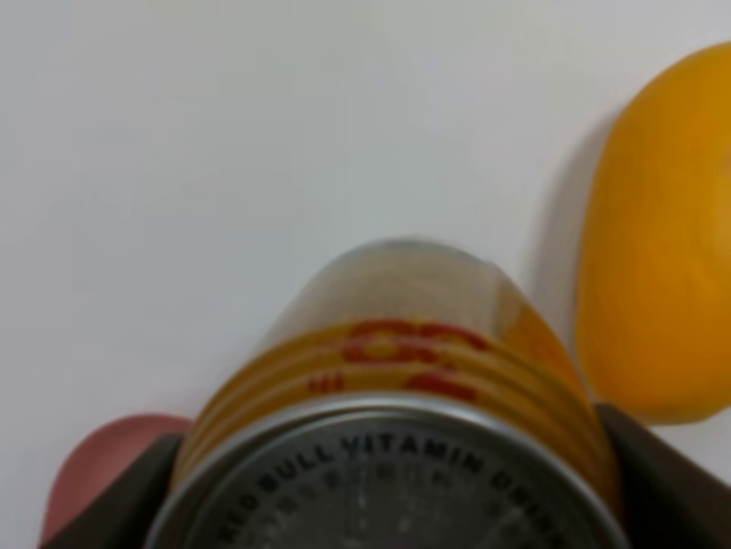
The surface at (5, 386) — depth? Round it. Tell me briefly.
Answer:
Estimated at 26 cm.
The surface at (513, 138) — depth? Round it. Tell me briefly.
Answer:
Estimated at 22 cm.
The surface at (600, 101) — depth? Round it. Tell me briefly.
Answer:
Estimated at 22 cm.
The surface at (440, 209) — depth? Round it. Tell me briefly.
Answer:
Estimated at 23 cm.
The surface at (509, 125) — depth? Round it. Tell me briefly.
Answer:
Estimated at 22 cm.
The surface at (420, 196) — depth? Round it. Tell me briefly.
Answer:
Estimated at 23 cm.
